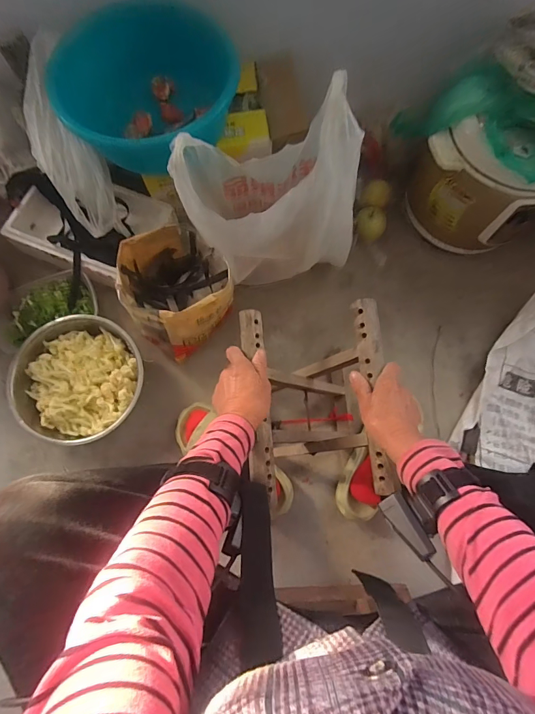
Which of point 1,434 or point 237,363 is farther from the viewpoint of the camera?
point 1,434

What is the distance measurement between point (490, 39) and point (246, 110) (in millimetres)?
464

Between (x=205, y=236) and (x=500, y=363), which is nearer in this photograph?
(x=205, y=236)

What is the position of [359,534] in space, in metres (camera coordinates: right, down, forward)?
(0.175, 0.340, 0.725)

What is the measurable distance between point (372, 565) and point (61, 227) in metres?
0.967

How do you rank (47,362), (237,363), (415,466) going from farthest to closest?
1. (47,362)
2. (237,363)
3. (415,466)

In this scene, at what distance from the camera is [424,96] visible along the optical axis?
0.798m

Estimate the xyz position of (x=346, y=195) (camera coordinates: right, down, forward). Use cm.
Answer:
(12.3, -25.3, 59.5)

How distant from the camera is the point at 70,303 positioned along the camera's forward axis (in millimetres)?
805

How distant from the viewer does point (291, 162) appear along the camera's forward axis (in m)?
0.678

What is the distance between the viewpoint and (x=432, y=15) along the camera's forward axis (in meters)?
0.724

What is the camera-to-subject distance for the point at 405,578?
68.7 cm

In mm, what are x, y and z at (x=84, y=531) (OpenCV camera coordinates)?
(-174, 166, 361)

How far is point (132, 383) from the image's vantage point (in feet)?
2.433

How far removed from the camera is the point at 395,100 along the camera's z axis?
2.703ft

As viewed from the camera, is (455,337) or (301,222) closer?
(301,222)

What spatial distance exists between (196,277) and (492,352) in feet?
1.968

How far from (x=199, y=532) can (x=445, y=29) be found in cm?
96.1

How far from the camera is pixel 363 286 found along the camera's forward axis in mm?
878

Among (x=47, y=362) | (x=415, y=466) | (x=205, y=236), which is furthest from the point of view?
(x=47, y=362)

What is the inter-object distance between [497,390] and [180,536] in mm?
718

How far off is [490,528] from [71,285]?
81.5cm

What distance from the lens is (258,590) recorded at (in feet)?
1.135
